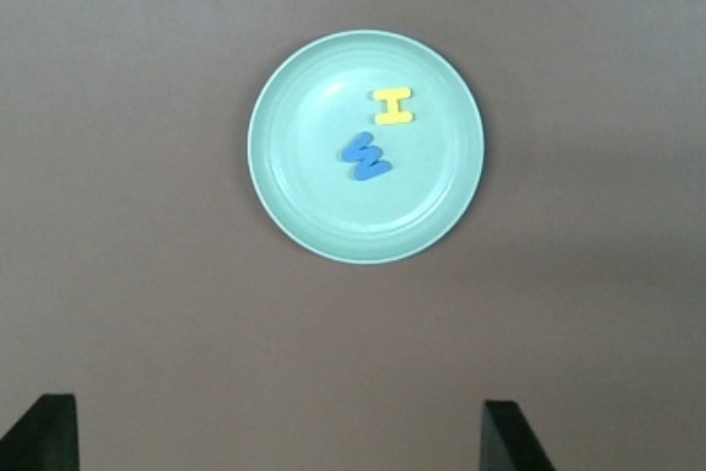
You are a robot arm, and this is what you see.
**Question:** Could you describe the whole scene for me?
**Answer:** A round mint-green plate sits on a plain brownish-grey surface, with a yellow letter-shaped piece and a blue letter-shaped piece on it. Two dark gripper fingers are visible at the bottom edge of the picture.

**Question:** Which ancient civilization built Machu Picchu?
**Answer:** Machu Picchu was built by the Inca in the 15th century, so it is not strictly ancient.

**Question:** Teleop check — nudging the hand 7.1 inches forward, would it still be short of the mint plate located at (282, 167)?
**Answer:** Yes

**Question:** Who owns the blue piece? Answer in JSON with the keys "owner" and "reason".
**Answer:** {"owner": null, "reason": "I can't tell who owns it from a photo."}

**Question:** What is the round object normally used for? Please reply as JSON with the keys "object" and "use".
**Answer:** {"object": "plate", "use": "holding or serving food"}

